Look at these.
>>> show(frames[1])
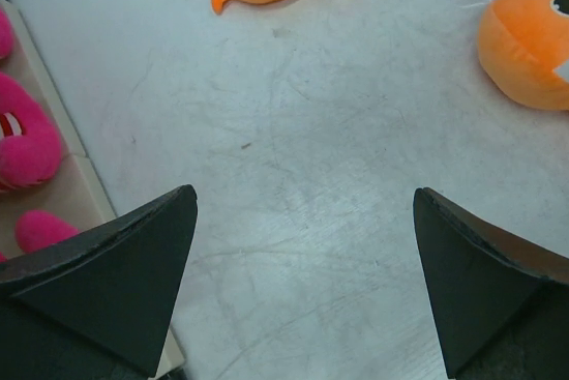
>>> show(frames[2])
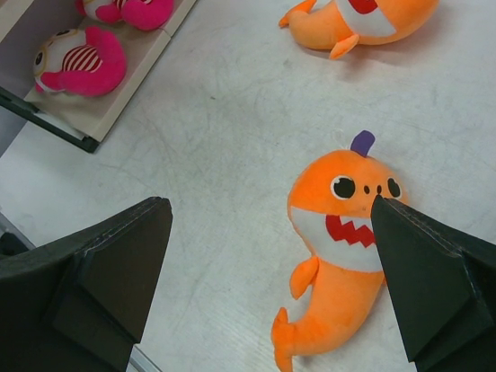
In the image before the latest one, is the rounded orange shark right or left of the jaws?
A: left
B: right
B
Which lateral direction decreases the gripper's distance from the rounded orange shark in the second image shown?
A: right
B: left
A
